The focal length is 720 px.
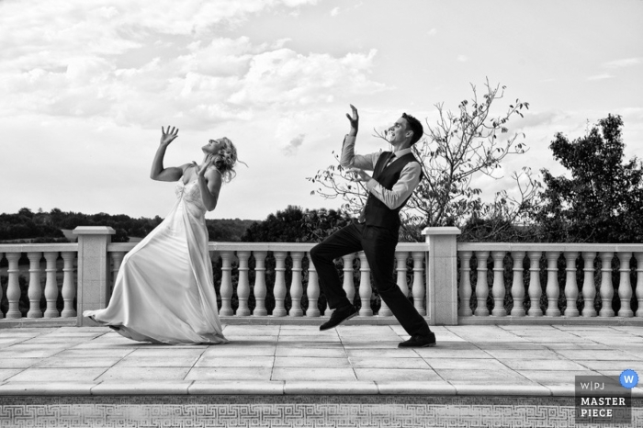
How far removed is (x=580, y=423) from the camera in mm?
4484

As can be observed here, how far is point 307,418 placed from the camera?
14.4 ft

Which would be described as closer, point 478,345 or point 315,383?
point 315,383

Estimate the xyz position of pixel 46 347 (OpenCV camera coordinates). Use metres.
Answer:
(-2.51, 1.22, 6.54)

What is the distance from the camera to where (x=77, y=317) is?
8258 millimetres

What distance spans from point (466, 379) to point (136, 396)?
219 centimetres

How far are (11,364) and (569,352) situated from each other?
183 inches

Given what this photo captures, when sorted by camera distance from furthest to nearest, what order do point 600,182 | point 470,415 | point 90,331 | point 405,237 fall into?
point 600,182 > point 405,237 > point 90,331 > point 470,415

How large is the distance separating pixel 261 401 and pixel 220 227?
23.6 feet

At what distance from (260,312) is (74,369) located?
3333 mm

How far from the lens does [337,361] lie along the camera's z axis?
562 centimetres

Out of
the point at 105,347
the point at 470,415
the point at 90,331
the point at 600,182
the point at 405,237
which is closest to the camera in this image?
the point at 470,415

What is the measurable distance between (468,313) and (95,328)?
14.2 ft

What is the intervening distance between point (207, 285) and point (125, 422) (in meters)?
2.23

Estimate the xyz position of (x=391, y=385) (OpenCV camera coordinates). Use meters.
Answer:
(0.45, 1.09, 4.55)

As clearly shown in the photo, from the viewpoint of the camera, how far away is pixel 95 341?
694cm

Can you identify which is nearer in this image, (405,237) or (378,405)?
(378,405)

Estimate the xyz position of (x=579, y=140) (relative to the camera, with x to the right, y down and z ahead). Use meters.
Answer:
(7.69, -2.18, 21.39)

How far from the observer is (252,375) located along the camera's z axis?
5.00 metres

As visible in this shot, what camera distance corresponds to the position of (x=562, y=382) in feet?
15.9

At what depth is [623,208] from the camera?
20.5m

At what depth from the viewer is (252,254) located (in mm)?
8711

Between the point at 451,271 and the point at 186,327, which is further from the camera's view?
the point at 451,271
